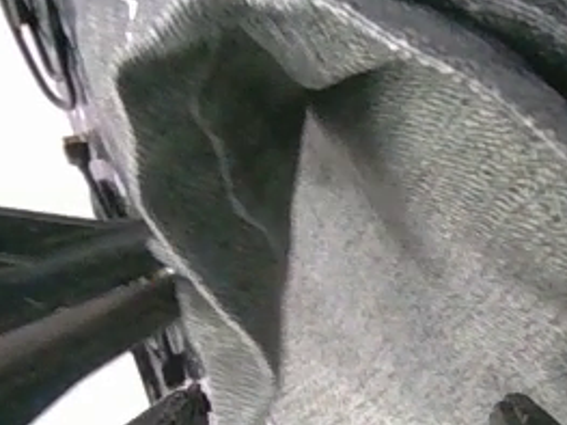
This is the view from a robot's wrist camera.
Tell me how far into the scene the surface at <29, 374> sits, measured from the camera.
186 mm
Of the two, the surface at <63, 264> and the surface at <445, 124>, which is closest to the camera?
The surface at <445, 124>
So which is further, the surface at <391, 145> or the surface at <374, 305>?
The surface at <374, 305>
